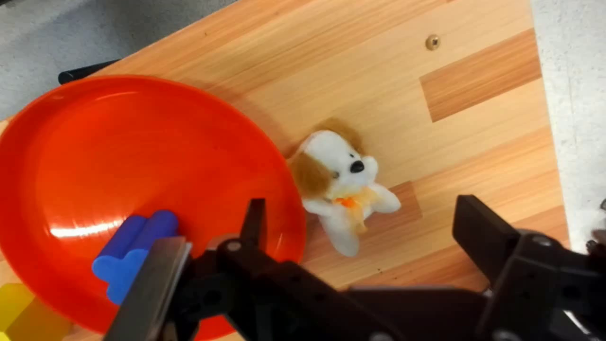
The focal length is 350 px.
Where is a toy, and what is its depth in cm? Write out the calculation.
Location: (332, 189)
Edges: (305, 137), (366, 218)
Apparent span = √((366 - 305)² + (218 - 137)²) = 101 px
Physical span ≈ 6.3 cm
Depth = focal length × physical span / apparent span = 350 × 6.3 / 101 = 21.8 cm
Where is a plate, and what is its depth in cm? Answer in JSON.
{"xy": [165, 132], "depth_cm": 21.5}
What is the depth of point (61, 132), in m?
0.216
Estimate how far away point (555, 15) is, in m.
0.684
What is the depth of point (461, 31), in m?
0.199
